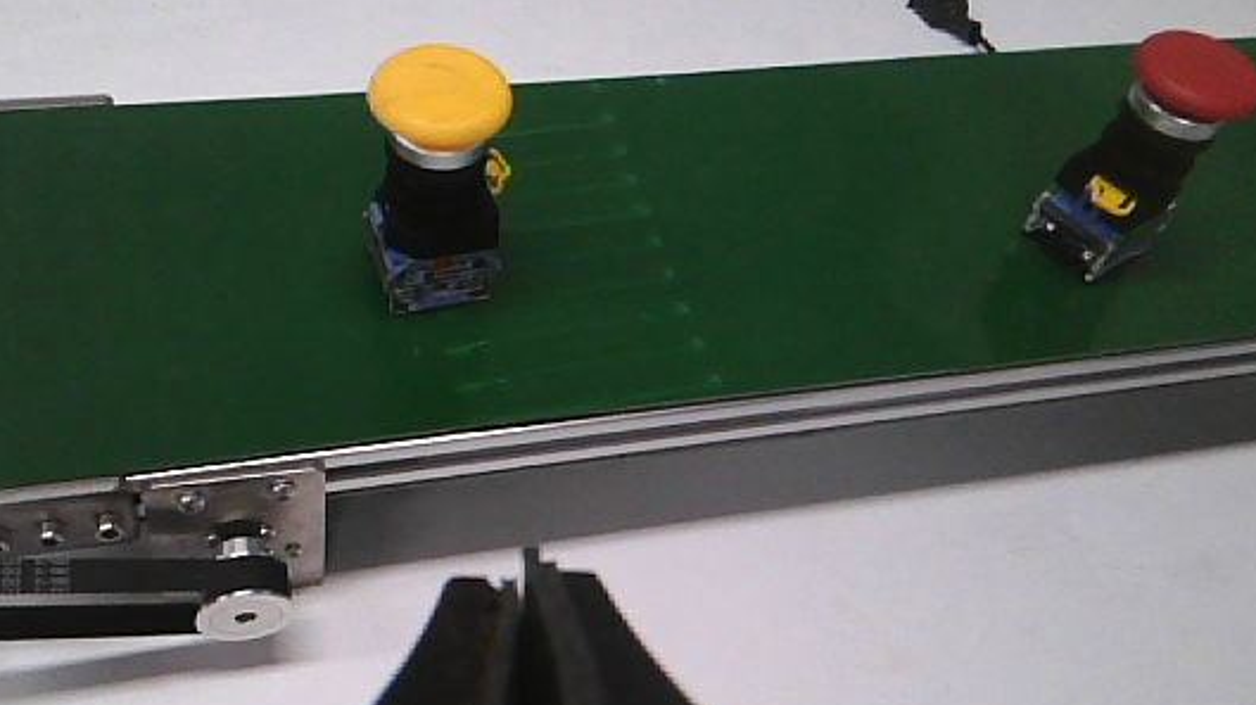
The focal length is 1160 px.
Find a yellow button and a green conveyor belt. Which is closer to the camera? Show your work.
Yellow button: at (435, 93), depth ≈ 30.5 cm
Green conveyor belt: at (98, 293), depth ≈ 34.8 cm
Compare the depths: 30.5 < 34.8
Closer: yellow button
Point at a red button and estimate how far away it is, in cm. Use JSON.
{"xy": [1202, 79], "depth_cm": 35.1}
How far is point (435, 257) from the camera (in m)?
0.34
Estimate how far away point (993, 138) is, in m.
0.43
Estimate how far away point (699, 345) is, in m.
0.36
